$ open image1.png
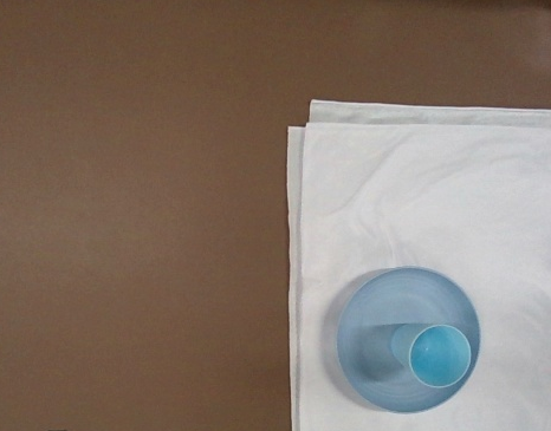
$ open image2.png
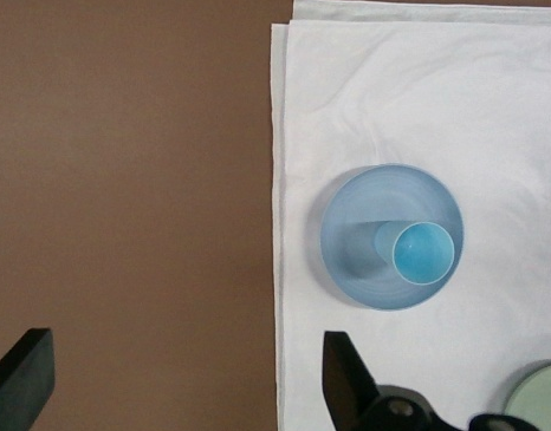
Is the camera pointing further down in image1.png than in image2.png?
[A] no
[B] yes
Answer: A
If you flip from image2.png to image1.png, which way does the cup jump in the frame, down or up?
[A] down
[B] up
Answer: A
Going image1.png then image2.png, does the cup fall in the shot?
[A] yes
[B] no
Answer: B
